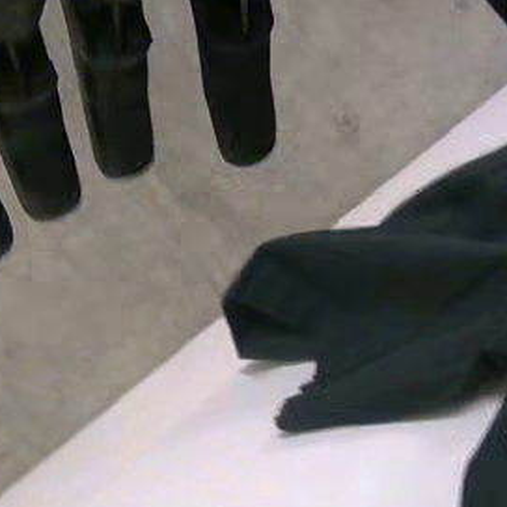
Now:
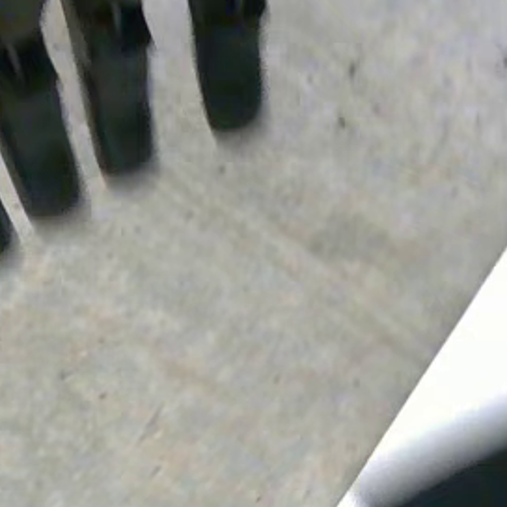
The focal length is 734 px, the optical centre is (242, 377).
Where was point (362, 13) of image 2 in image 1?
out of view
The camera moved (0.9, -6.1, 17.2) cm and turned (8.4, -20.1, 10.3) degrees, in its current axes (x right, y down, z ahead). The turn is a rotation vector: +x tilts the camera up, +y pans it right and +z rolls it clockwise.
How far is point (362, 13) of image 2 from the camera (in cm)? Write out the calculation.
In image 1: out of view, so can't triangulate
Depth by eye ≈ 54.5 cm
